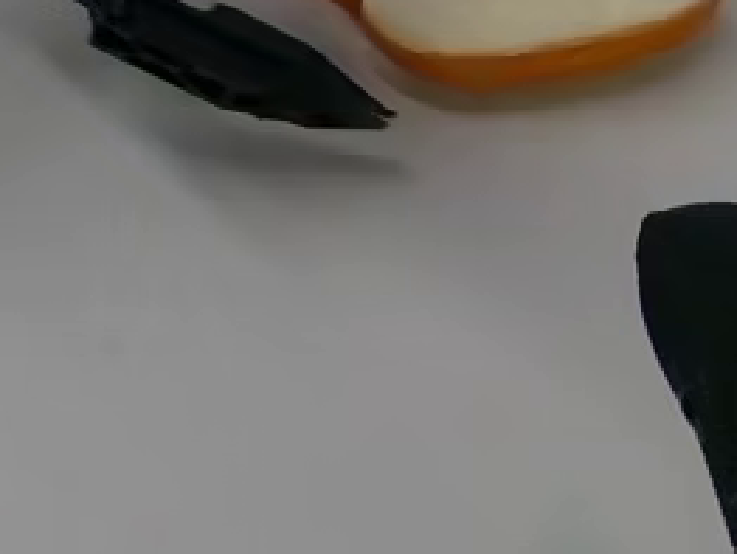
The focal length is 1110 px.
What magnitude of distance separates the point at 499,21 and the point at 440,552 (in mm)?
150

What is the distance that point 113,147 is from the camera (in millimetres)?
291

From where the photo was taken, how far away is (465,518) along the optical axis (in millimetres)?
227

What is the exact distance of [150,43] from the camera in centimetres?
26.4

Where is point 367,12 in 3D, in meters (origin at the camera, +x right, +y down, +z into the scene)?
(0.000, -0.074, 0.312)

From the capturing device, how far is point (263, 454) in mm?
233

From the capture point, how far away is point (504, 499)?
0.754 feet

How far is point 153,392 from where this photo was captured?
24.2cm

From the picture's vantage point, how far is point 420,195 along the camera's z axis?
0.285m

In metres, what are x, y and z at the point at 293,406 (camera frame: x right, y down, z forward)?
(-0.016, 0.027, 0.242)

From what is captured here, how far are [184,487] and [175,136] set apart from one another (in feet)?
0.345

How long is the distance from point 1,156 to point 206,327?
0.082 metres

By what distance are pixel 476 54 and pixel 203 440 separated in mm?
128

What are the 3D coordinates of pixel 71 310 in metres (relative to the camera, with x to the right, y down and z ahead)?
(-0.069, 0.008, 0.255)

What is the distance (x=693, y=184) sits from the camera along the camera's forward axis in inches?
11.52

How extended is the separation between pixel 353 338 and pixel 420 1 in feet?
0.361

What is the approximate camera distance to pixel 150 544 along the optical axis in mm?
220

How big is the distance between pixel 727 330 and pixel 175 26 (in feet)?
0.637
